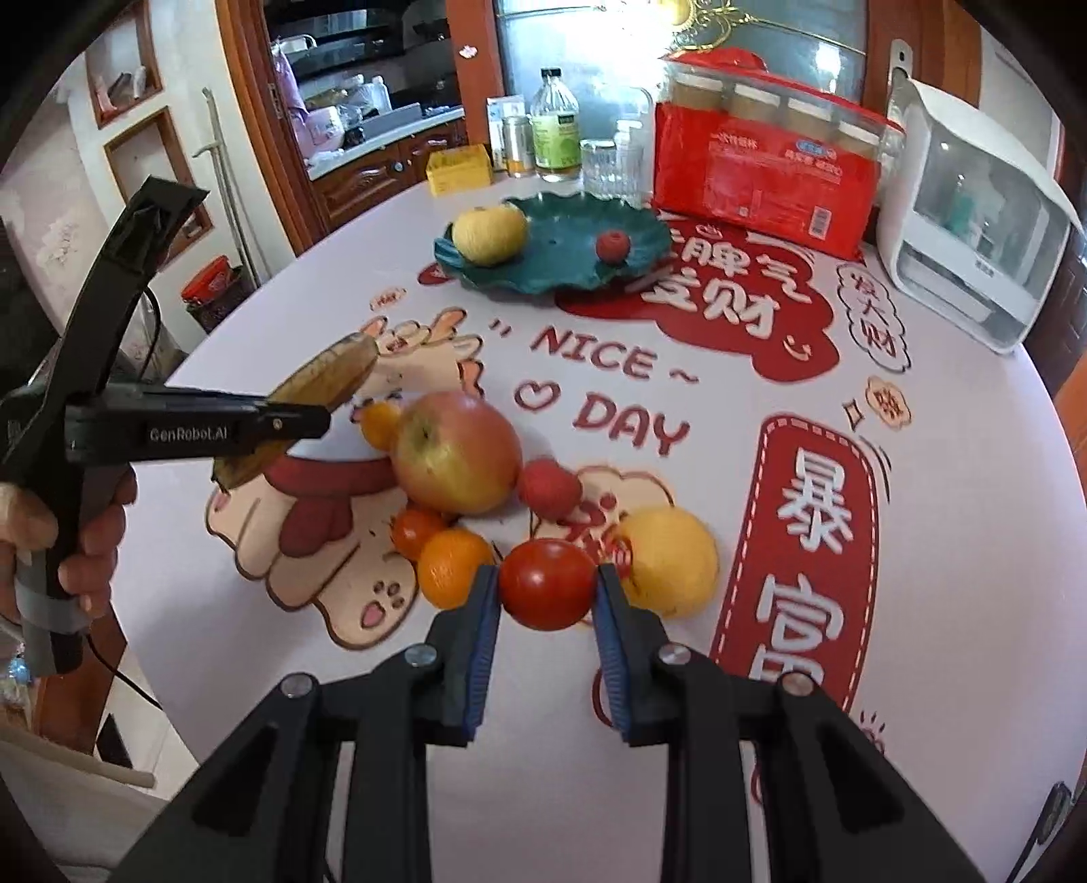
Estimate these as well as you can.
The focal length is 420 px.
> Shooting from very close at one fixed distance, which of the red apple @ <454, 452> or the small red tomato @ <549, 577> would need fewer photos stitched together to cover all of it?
the small red tomato
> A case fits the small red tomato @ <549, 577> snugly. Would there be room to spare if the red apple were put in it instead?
no
